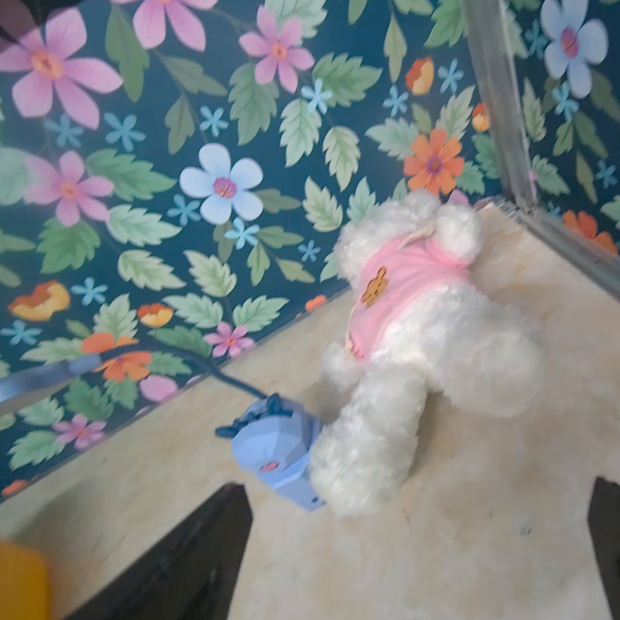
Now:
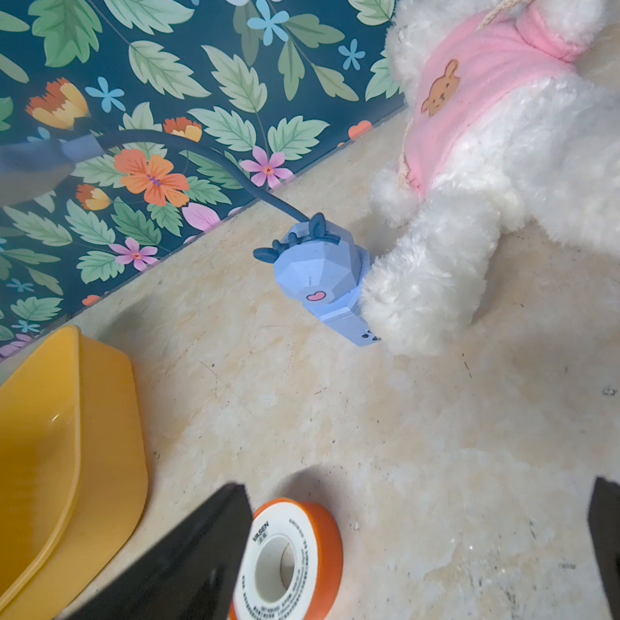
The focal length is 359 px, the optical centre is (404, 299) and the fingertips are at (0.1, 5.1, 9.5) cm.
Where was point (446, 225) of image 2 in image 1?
[379, 395]
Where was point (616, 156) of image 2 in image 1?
[477, 353]
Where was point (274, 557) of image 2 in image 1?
out of view
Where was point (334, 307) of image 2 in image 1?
[286, 474]
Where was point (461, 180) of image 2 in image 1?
[392, 355]
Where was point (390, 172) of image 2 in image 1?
[338, 345]
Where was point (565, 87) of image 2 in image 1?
[456, 293]
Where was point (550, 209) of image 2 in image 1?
[448, 386]
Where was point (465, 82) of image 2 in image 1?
[391, 284]
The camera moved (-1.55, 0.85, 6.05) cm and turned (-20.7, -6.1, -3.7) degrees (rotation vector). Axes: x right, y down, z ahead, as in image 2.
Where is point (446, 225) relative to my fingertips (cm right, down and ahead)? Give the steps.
Same point in image 1: (379, 395)
Lens distortion: small, but non-square pixels can throw off triangulation
Estimated depth ≈ 21.5 cm
Right of the camera ≈ 2.5 cm
Down from the camera ≈ -4.2 cm
From the fingertips = (right, down, depth) - fingertips = (2.5, -4.2, 21.5) - (0.1, 5.1, 9.5) = (2.4, -9.3, 12.0) cm
If I closed now, would that point be between the fingertips? no
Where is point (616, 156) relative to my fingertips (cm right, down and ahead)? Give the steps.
Same point in image 1: (477, 353)
Lens distortion: small
With the camera's turn undone = (477, 353) rotated by (20.7, 6.1, 3.7) degrees = (520, 228)
Shift in x = 520 - 616 = -96 px
Pixels from centre = 520 - 404 = 116 px
Depth = (focal length · move right - pixels from centre · move ahead) / shift = (359 · (-1.55) - 116 · 6.05) / (-96) = (-556.45 - 701.8) / (-96) = -1258.25 / (-96) = 13.1 cm
Right of the camera ≈ 7.7 cm
Down from the camera ≈ -4.9 cm
From the fingertips = (right, down, depth) - fingertips = (7.7, -4.9, 13.1) - (0.1, 5.1, 9.5) = (7.6, -10.0, 3.6) cm
If I closed now, would that point be between the fingertips? no
